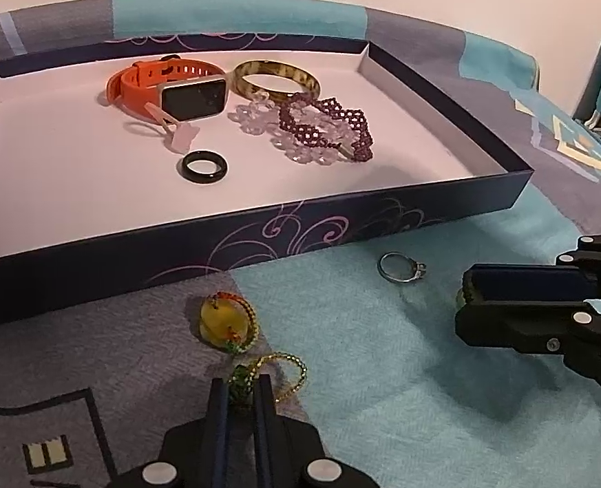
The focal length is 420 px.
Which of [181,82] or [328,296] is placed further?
[181,82]

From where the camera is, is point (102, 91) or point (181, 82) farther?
point (102, 91)

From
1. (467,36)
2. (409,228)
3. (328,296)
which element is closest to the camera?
(328,296)

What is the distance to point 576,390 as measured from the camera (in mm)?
164

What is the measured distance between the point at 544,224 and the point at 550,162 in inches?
4.78

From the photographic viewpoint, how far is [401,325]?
166 millimetres

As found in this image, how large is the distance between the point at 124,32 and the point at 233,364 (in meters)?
0.29

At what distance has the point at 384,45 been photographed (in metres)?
0.43

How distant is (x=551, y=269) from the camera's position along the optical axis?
0.16 meters

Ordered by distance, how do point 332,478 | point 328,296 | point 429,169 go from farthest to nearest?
point 429,169 → point 328,296 → point 332,478

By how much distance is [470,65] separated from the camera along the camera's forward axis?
0.51 m

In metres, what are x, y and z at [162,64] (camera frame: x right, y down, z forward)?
(-0.086, -0.120, 0.250)

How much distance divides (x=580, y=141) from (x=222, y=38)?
43.1 cm

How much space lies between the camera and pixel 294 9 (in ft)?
1.18

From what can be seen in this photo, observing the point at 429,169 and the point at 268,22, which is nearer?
the point at 429,169

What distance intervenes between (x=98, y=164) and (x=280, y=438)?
160 millimetres

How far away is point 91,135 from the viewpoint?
0.20 meters

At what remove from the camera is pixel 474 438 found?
13.6cm

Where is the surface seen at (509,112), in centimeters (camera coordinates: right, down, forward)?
(22.8, -14.3, 40.2)

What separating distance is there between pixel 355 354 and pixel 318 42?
0.26 m

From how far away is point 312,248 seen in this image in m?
0.18

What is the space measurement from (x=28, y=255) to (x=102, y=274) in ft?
0.09

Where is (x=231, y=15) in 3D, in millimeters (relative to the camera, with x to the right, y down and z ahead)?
(-53, -203, 332)
